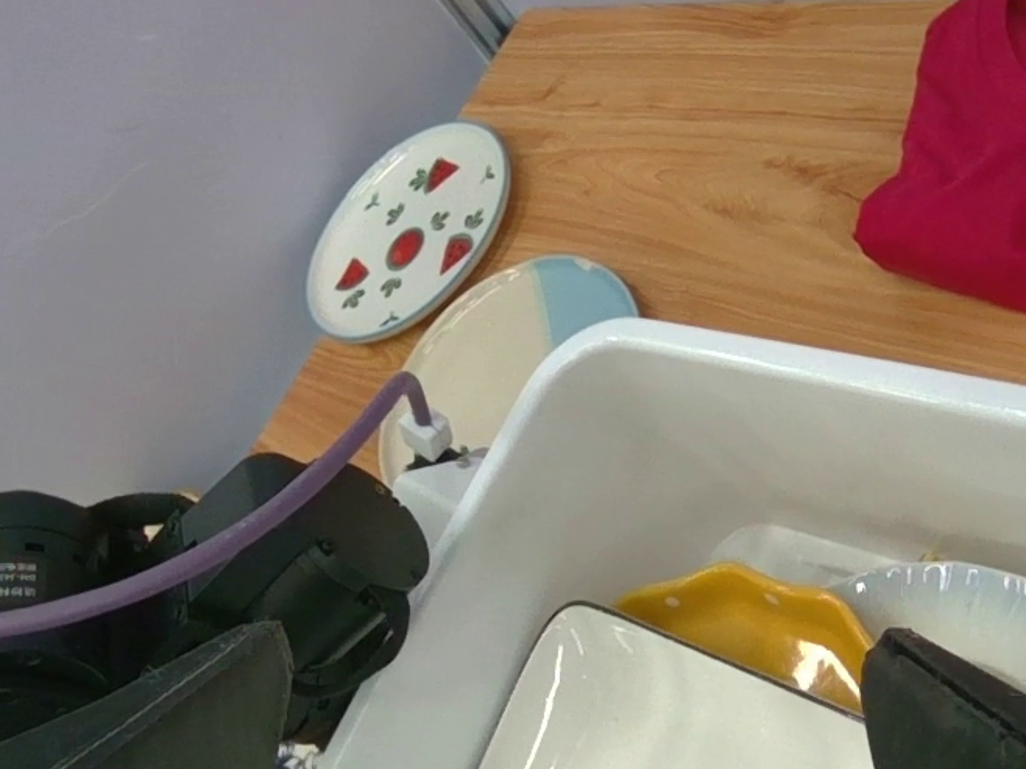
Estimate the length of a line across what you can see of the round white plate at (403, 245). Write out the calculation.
Real size ≈ 20.6 cm
Edges: (317, 323), (500, 140)
Size in pixels = √((500 − 317)² + (323 − 140)²) = 259 px
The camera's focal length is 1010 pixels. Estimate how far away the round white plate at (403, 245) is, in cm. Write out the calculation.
Distance from the camera = focal length × real size / size in pixels = 1010 × 20.6 / 259 = 80.3 cm
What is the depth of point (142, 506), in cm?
36.7
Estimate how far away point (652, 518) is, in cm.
46.1
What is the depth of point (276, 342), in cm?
87.3
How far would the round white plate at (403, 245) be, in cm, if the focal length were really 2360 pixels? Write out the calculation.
Distance from the camera = focal length × real size / size in pixels = 2360 × 20.6 / 259 = 187.7 cm
